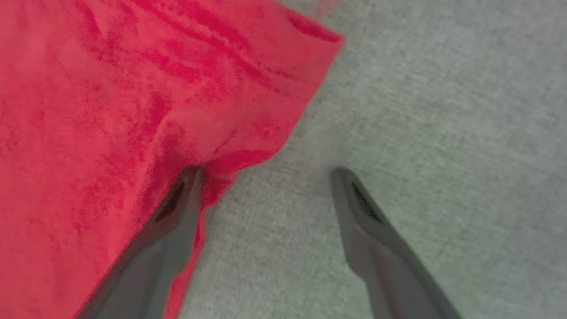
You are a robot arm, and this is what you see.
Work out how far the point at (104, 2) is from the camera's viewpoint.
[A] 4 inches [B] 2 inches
A
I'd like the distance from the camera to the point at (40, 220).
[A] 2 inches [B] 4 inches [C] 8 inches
B
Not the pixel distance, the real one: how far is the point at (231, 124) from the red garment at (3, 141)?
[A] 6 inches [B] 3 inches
B
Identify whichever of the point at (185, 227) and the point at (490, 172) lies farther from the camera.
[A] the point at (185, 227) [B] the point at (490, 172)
B
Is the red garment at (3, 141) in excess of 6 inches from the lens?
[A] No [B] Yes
A
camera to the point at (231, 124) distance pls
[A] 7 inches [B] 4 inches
B
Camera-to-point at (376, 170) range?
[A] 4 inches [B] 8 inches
A
